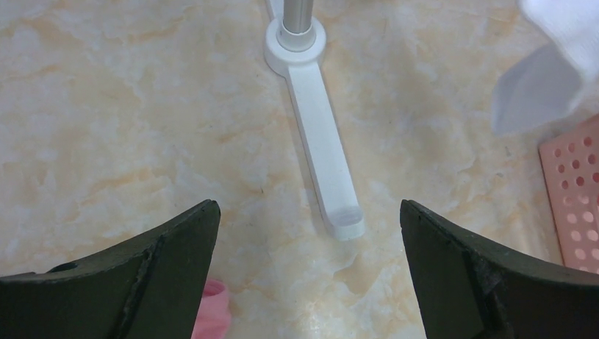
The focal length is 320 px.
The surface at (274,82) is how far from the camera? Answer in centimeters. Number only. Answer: 30.9
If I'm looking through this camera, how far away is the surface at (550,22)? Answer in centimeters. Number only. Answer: 10.2
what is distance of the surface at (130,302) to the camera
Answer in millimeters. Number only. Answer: 79
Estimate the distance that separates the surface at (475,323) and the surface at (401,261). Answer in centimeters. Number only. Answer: 20.0
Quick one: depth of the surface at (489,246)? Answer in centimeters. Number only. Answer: 8.8
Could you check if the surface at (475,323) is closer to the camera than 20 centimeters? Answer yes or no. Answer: yes
